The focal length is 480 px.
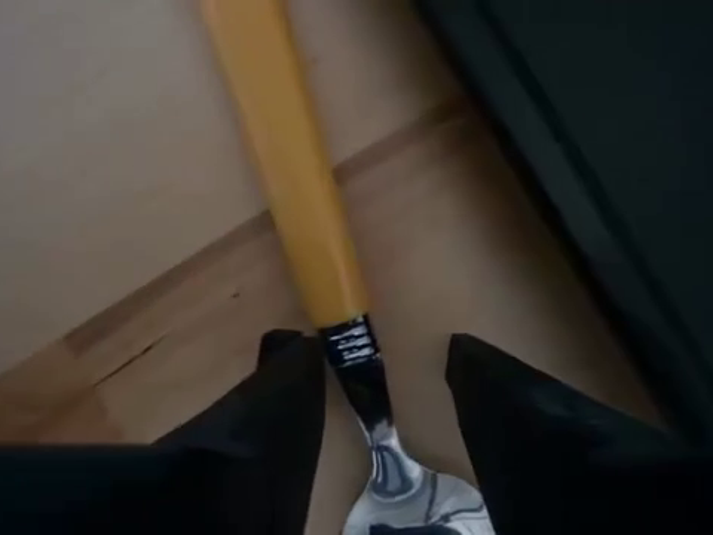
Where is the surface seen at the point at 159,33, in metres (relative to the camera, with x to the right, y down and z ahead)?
(-0.046, -0.054, 0.111)

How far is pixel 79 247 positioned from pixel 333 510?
3.39 inches

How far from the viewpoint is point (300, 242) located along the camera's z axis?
3.98 inches

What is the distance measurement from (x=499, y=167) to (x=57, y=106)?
105 millimetres

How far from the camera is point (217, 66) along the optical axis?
0.111 m

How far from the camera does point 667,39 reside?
113 mm

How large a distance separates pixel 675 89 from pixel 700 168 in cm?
1.9

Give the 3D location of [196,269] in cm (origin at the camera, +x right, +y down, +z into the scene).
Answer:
(-3.7, 0.1, 11.1)

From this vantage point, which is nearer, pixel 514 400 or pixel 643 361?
pixel 514 400

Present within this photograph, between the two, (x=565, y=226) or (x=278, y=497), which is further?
(x=565, y=226)

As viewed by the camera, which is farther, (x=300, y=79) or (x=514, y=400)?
(x=300, y=79)

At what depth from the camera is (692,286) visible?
4.46 inches

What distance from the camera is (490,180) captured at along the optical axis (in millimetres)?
115

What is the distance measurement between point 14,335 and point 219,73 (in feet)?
0.256

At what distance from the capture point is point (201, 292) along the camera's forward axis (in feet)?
0.366

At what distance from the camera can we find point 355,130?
0.112 m

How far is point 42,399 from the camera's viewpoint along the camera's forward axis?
11.2 centimetres
